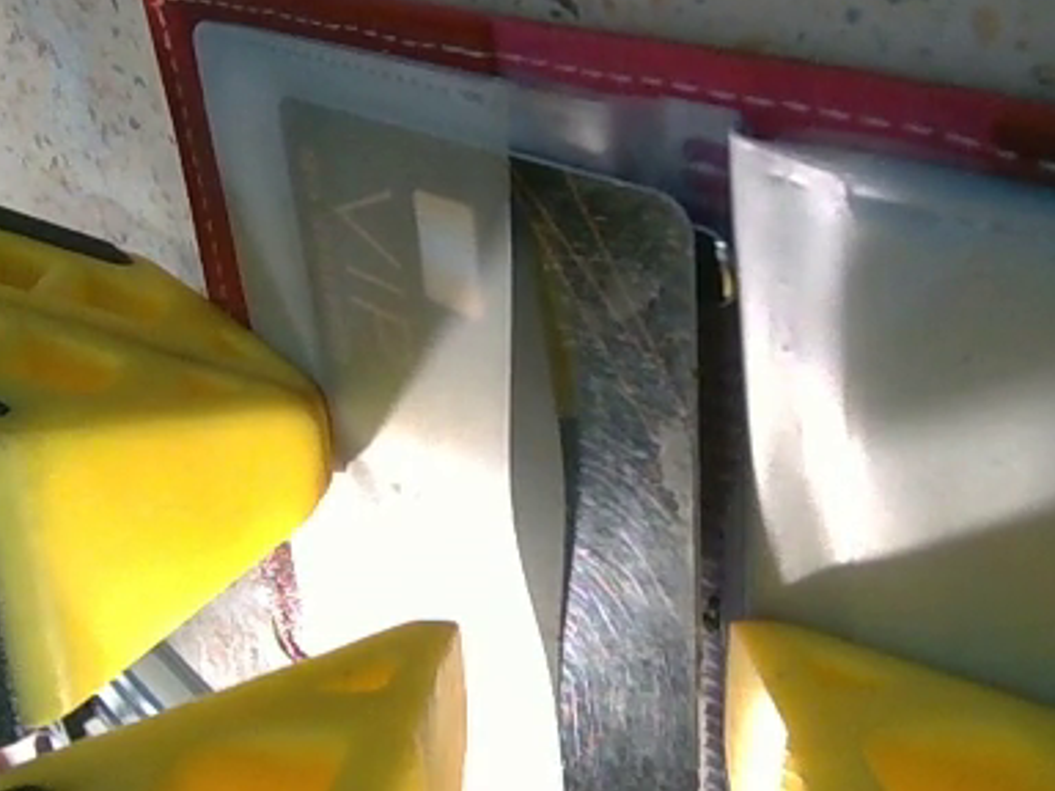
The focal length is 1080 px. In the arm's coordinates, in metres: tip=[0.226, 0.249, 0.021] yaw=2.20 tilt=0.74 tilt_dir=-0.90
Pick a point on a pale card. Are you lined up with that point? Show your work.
Pale card: pixel (399, 322)
Spot straight below the gripper: (660, 618)
Offset right in the image ~ -0.035 m
Offset up in the image ~ 0.018 m
Image right, in the arm's axes = (cos(yaw), sin(yaw)) = (cos(2.20), sin(2.20)) = (-0.589, 0.808)
Image up, in the arm's axes = (-sin(yaw), cos(yaw)) = (-0.808, -0.589)
Move = offset right * image right + offset up * image up = -0.035 * (-0.589, 0.808) + 0.018 * (-0.808, -0.589) = (0.006, -0.039) m
New position = tip + move = (0.226, 0.249) + (0.006, -0.039) = (0.232, 0.210) m
Distance to move = sqrt(0.006**2 + (-0.039)**2) = 0.039 m
Lined up (within 0.02 m)? 0.039 >= 0.02, so no
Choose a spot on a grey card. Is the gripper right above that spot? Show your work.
Grey card: pixel (619, 512)
Spot straight below the gripper: (660, 618)
Offset right in the image ~ -0.005 m
Offset up in the image ~ 0.010 m
Image right, in the arm's axes = (cos(yaw), sin(yaw)) = (cos(2.20), sin(2.20)) = (-0.589, 0.808)
Image up, in the arm's axes = (-sin(yaw), cos(yaw)) = (-0.808, -0.589)
Move = offset right * image right + offset up * image up = -0.005 * (-0.589, 0.808) + 0.010 * (-0.808, -0.589) = (-0.005, -0.010) m
New position = tip + move = (0.226, 0.249) + (-0.005, -0.010) = (0.221, 0.239) m
Distance to move = sqrt((-0.005)**2 + (-0.010)**2) = 0.011 m
Lined up (within 0.02 m)? 0.011 < 0.02, so yes
